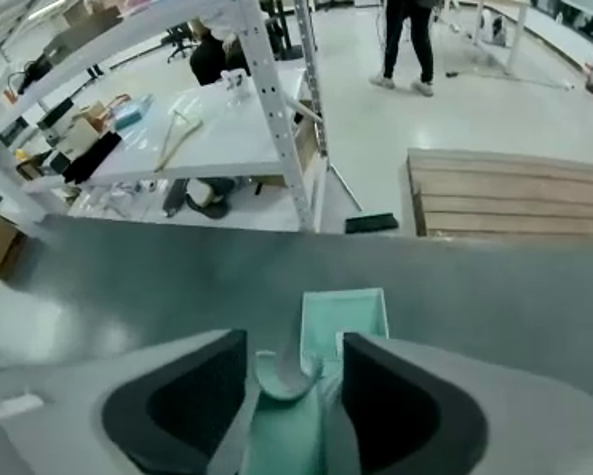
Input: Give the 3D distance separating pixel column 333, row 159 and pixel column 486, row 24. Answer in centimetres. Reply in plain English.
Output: The Euclidean distance from pixel column 333, row 159 to pixel column 486, row 24 measures 308.2 centimetres.
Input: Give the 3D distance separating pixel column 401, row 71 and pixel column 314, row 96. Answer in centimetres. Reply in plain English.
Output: The Euclidean distance from pixel column 401, row 71 to pixel column 314, row 96 measures 160.5 centimetres.
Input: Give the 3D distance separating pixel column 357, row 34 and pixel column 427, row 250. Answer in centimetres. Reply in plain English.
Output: The Euclidean distance from pixel column 357, row 34 to pixel column 427, row 250 measures 332.9 centimetres.
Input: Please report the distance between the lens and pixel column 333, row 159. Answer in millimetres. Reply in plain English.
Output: Seen from the camera, pixel column 333, row 159 lies at a depth of 1434 millimetres.
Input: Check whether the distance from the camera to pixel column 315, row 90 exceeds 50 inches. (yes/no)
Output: No
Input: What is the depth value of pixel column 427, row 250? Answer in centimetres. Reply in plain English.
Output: Seen from the camera, pixel column 427, row 250 lies at a depth of 71.9 centimetres.
